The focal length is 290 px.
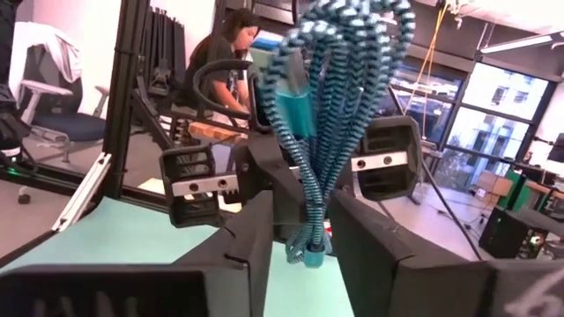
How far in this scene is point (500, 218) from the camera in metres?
2.93

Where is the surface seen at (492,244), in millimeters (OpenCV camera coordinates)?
(2199, 916, 2940)

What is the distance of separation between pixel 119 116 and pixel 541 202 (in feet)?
12.99

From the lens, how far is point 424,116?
167.06 inches

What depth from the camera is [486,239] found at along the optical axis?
3.02m

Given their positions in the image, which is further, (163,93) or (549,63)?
(549,63)

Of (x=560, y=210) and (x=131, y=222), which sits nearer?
(x=131, y=222)

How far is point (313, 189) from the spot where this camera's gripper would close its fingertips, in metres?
0.007

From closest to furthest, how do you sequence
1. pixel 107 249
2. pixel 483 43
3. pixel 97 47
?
pixel 107 249, pixel 97 47, pixel 483 43

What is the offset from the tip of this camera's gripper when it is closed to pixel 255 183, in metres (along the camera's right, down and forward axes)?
(-0.027, 0.000, 0.083)

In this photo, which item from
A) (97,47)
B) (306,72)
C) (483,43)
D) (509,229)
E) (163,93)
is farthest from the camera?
(483,43)

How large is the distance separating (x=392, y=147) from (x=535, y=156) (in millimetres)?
4376

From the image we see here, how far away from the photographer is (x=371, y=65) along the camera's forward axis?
0.241 ft

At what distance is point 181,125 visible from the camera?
1.65 metres

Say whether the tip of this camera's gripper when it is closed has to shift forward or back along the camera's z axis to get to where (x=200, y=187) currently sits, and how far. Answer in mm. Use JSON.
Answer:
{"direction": "forward", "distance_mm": 93}

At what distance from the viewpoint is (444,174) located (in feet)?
14.64

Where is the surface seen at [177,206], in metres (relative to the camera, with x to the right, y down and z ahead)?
(-0.074, 0.037, 0.208)

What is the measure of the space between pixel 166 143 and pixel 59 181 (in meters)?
0.24

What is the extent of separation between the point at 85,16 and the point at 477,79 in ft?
15.94

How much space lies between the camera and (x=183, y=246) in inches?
18.96

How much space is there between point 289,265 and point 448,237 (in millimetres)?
3201

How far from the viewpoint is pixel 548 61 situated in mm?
4105

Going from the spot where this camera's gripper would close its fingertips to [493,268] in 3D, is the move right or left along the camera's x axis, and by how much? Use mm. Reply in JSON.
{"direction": "right", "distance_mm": 18}

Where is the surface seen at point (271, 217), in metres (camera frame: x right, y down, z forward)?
(-0.003, 0.019, 0.089)

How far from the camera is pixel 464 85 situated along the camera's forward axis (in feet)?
13.55

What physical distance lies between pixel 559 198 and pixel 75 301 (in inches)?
157.96
